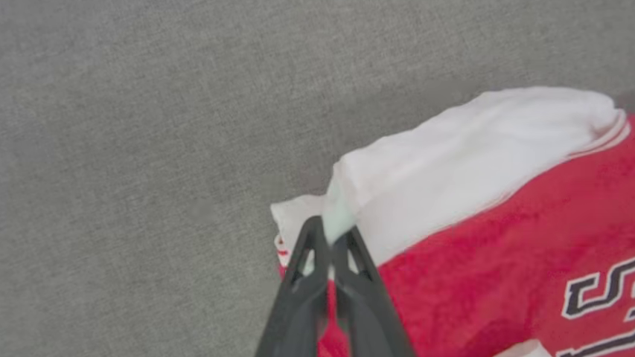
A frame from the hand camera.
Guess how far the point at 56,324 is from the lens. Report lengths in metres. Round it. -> about 0.20 metres
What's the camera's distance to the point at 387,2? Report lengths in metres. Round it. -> about 0.20 metres
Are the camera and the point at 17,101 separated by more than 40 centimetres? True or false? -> false
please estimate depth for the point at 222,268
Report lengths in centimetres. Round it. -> about 20 centimetres
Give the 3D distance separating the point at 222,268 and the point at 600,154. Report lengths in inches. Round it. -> about 8 inches
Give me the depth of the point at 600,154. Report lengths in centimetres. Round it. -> about 17 centimetres
